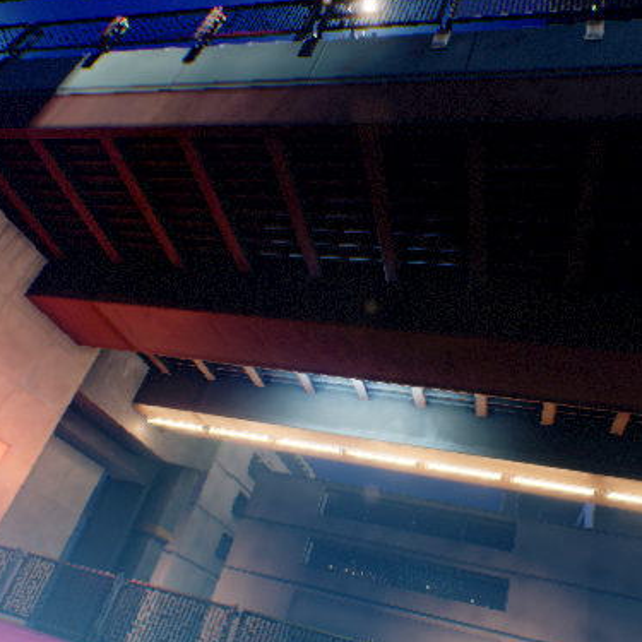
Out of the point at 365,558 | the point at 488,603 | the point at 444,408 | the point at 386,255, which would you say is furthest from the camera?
the point at 365,558

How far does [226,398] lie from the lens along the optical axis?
1773 centimetres

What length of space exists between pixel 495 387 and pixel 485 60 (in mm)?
6092

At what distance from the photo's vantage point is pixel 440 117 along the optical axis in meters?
8.82

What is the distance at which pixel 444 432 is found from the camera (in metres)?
15.0

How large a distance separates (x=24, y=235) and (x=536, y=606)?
2625 centimetres

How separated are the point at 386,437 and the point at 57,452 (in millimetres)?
11512

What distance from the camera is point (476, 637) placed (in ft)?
81.9

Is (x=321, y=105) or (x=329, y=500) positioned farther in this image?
(x=329, y=500)

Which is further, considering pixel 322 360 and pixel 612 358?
pixel 322 360

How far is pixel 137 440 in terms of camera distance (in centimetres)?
1919

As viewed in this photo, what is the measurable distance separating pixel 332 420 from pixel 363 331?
5739mm

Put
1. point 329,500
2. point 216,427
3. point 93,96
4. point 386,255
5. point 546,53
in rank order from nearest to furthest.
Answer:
point 546,53, point 386,255, point 93,96, point 216,427, point 329,500

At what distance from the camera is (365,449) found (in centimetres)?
1619

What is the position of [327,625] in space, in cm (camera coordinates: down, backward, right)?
(1614, -2724, 39)

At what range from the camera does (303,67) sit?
35.1 ft

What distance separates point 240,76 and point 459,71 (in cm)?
413

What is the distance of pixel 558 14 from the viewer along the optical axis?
945cm

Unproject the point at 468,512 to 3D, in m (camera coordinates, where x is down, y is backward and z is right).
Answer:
(10.68, -28.65, 8.20)

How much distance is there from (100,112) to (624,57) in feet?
30.8

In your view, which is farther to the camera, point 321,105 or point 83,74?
point 83,74

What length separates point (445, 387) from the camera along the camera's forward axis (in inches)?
471

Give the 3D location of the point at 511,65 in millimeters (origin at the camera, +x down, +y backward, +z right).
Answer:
(-4040, -9132, 3106)
